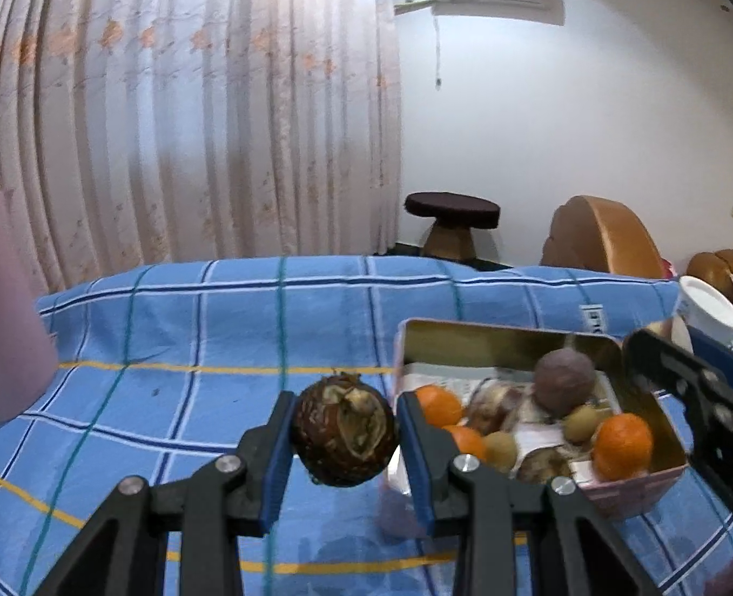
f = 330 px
If you measured straight from the point at [421, 149] to the point at [301, 551] with a ruler, what would you get? Answer in centimetres. Number only. 253.3
How much larger is the depth of the point at [439, 163] than that of the point at [301, 551]? Answer in centimetres. Number only. 215.7
For the point at [495, 234] and the point at [300, 259], which is farther from the camera? point at [495, 234]
which is deeper the point at [616, 456] or the point at [401, 278] point at [401, 278]
Say the depth of the point at [421, 149]. Answer in centimetres. Number only. 228.9
I want to know how far the point at [401, 278] is from the point at [495, 234]. Answer in centimetres. Number only. 230.9
